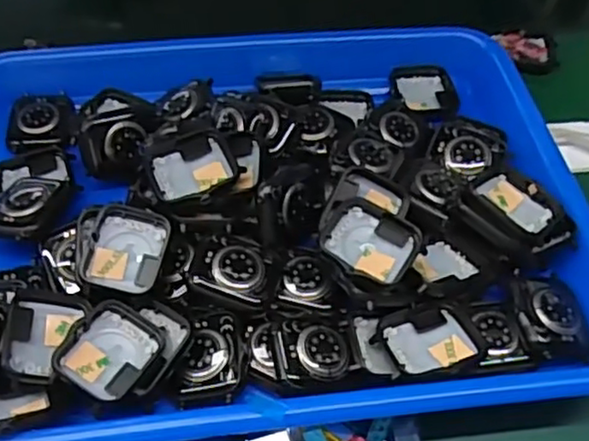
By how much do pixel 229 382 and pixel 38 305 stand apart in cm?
9.3

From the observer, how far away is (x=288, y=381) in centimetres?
28.2

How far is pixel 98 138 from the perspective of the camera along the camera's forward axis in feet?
1.134

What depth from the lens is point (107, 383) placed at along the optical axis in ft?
0.896

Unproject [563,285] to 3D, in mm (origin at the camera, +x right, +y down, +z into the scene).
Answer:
(131, 32, 331)

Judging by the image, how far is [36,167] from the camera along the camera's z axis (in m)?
0.362

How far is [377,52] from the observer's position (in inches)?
17.28

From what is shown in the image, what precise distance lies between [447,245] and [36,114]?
23.9cm

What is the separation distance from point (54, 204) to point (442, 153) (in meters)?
0.208

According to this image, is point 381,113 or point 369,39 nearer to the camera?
point 381,113

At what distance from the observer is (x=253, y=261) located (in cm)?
31.0

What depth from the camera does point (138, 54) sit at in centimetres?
41.1

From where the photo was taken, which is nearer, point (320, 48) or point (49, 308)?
point (49, 308)

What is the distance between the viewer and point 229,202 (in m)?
0.323

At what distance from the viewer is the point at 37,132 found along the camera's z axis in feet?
1.227

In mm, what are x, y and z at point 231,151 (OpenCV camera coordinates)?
(-32, -34, 329)

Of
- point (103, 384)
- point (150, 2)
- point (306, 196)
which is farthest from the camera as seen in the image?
point (150, 2)

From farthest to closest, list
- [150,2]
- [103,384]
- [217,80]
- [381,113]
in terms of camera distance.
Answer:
[150,2], [217,80], [381,113], [103,384]

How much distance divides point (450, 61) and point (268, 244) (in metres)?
0.194

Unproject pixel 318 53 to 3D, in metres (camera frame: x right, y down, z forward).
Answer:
(0.015, -0.109, 0.437)

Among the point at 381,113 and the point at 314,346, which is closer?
the point at 314,346

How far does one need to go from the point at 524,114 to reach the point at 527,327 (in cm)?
13.9
